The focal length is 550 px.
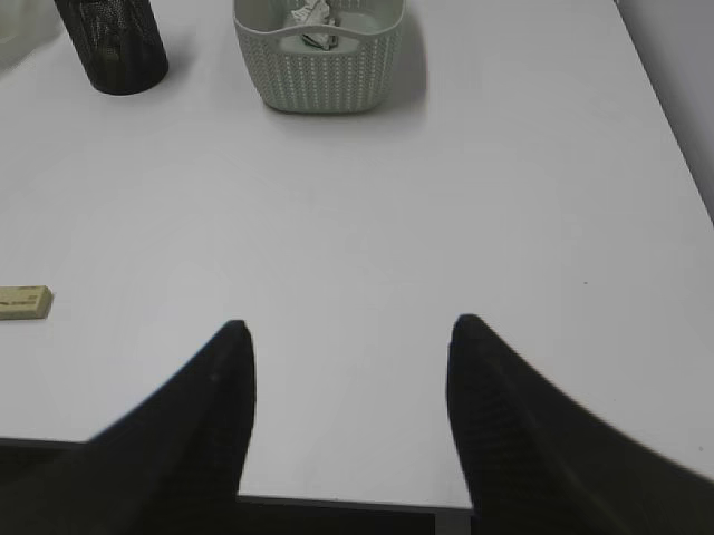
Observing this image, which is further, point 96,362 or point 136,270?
point 136,270

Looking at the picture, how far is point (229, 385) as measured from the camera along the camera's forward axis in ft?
0.319

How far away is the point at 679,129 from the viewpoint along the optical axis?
0.520m

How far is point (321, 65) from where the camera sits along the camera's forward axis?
457mm

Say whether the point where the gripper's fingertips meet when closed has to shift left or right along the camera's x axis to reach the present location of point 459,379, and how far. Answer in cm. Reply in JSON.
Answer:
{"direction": "right", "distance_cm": 2.1}

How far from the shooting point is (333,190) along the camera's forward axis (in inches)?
17.92

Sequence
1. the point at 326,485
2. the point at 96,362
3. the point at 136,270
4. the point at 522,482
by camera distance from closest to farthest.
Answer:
the point at 522,482 < the point at 326,485 < the point at 96,362 < the point at 136,270

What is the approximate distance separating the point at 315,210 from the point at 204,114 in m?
0.160

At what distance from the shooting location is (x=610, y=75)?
54.4 cm

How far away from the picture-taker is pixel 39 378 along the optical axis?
0.356 metres

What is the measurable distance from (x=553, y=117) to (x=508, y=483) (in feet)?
1.568

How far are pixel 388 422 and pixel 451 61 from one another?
1.239ft

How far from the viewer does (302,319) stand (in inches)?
15.03

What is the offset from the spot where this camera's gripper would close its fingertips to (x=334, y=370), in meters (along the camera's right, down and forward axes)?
(-0.015, 0.056, 0.238)

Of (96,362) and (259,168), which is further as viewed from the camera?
(259,168)

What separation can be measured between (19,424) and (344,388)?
200mm

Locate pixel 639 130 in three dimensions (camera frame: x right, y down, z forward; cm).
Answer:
(25.2, -10.5, 49.6)

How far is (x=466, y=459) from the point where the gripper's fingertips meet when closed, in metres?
0.031

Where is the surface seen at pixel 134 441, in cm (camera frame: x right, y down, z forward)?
(-3.0, 2.6, 7.4)

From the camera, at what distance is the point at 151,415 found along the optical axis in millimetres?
81

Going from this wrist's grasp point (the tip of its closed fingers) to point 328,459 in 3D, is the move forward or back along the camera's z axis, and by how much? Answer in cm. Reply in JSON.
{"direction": "forward", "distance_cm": 20.5}

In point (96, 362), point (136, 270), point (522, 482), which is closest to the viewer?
point (522, 482)

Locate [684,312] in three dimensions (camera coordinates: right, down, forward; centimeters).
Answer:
(22.7, 4.6, 38.5)

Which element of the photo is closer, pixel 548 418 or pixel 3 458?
pixel 548 418

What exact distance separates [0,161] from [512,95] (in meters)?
0.464

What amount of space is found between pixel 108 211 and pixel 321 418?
9.61 inches

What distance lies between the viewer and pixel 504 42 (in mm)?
577
